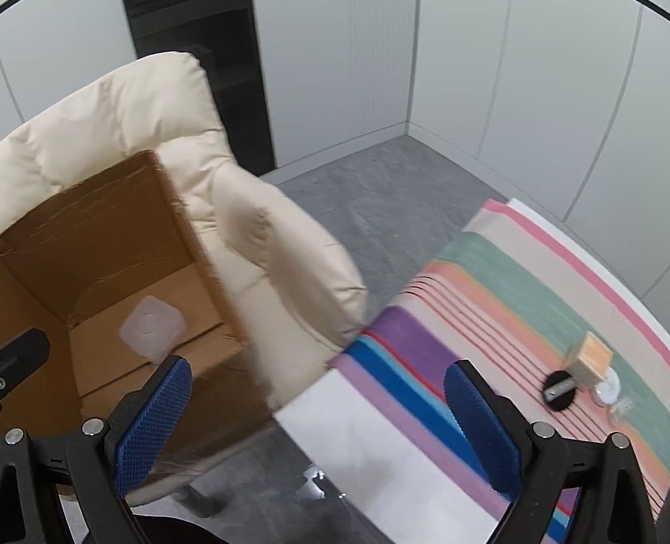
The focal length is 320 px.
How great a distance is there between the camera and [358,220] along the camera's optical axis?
1142mm

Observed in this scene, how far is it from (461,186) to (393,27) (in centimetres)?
74.6

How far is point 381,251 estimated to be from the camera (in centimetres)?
105.6

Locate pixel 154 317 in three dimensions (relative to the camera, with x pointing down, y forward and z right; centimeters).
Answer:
(6.3, 38.5, -24.6)

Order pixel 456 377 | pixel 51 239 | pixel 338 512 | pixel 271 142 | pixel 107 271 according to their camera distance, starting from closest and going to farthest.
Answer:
pixel 456 377
pixel 51 239
pixel 107 271
pixel 338 512
pixel 271 142

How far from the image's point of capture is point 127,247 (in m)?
0.389

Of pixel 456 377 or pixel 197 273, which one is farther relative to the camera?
pixel 197 273

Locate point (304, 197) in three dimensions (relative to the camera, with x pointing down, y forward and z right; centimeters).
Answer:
(-29.3, 122.6, -11.9)

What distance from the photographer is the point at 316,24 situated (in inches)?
33.37

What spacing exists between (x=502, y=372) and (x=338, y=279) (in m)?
0.228

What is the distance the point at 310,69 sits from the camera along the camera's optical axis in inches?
38.33

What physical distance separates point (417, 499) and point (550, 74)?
122.7 cm

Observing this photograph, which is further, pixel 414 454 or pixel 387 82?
pixel 387 82

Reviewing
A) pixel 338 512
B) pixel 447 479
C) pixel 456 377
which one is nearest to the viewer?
pixel 456 377

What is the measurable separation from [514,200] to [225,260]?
52.7 cm

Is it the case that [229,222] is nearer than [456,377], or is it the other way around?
[456,377]

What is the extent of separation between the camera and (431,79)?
1.204 m

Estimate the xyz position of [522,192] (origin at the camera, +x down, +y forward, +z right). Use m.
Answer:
(-0.329, 1.139, 0.789)

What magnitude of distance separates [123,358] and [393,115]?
4.821 ft

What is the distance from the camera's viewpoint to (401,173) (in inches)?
52.02

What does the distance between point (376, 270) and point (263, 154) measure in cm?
60.5

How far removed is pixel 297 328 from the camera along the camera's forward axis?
0.426 m

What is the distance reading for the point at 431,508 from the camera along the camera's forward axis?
245 mm
